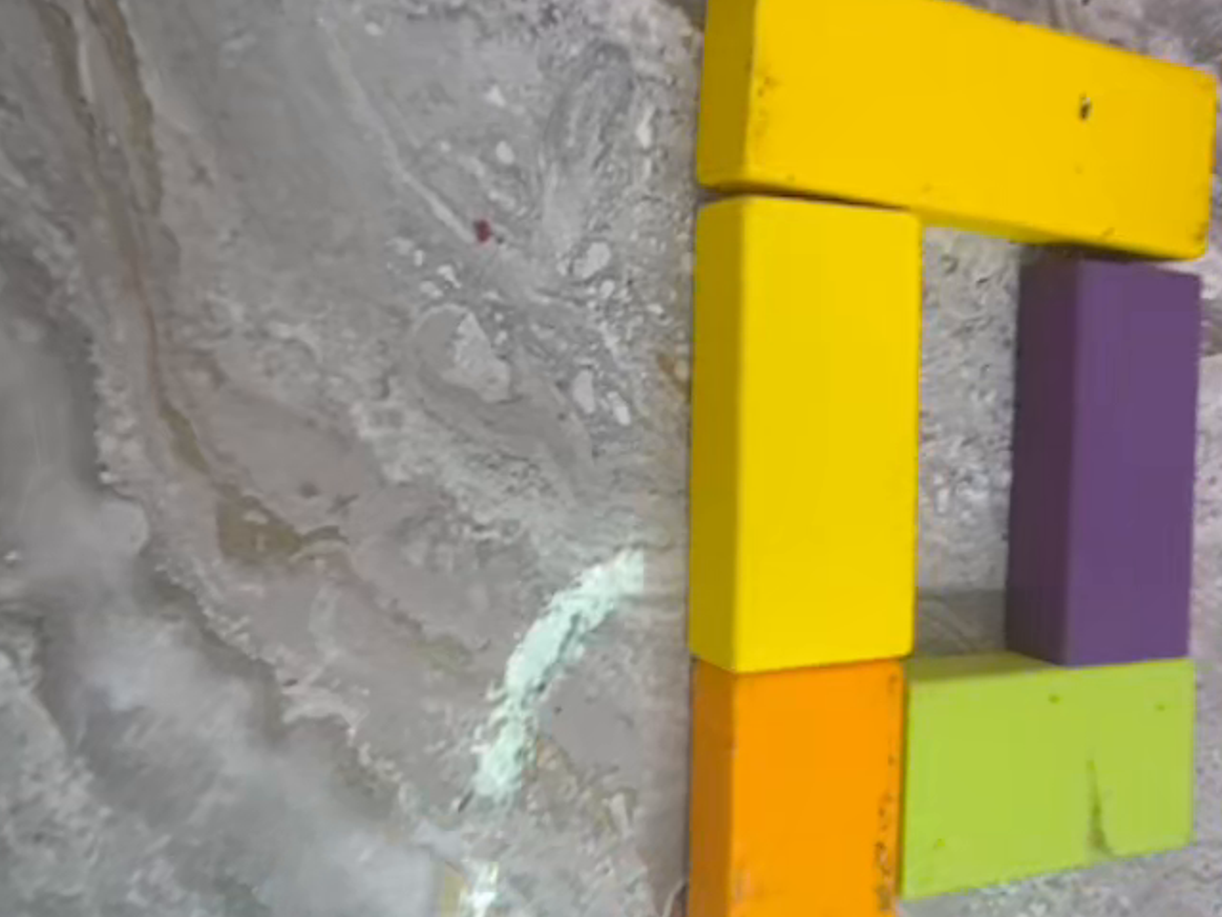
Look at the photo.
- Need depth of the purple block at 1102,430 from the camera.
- About 6.5 in.
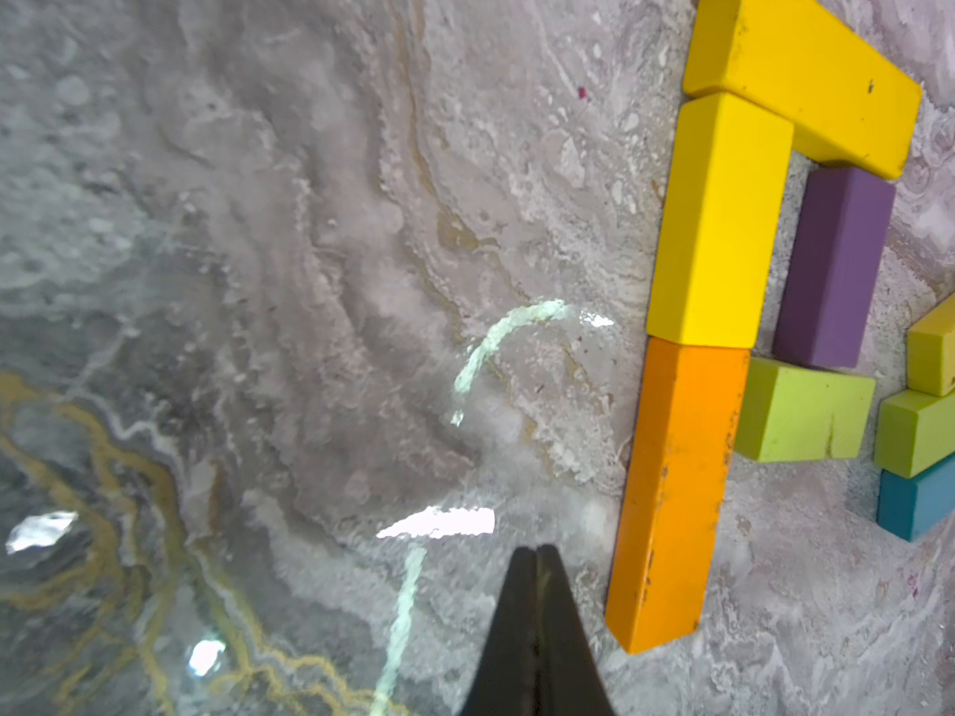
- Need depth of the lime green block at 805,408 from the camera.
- About 5.8 in.
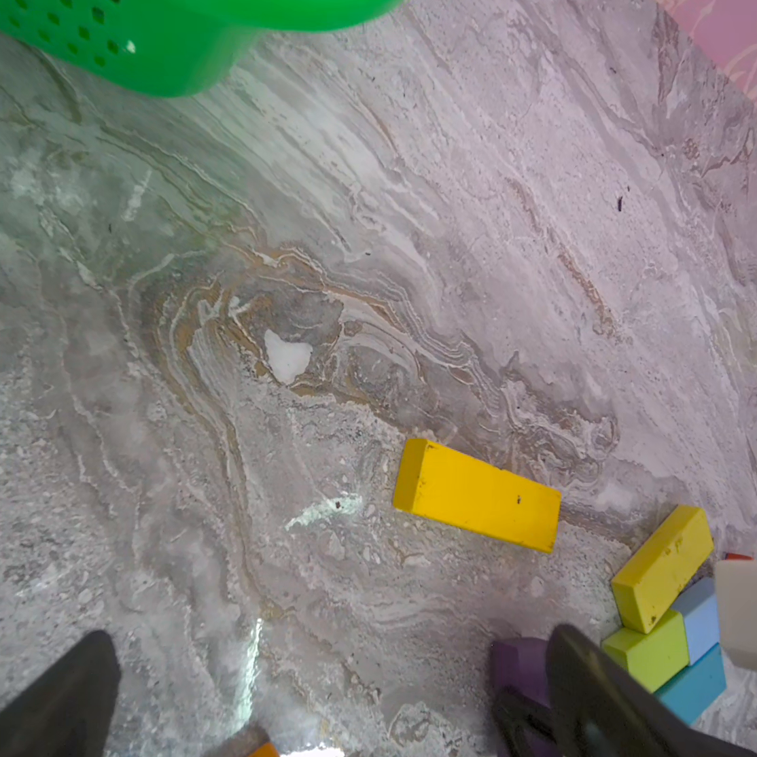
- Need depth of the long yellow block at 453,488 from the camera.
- About 7.8 in.
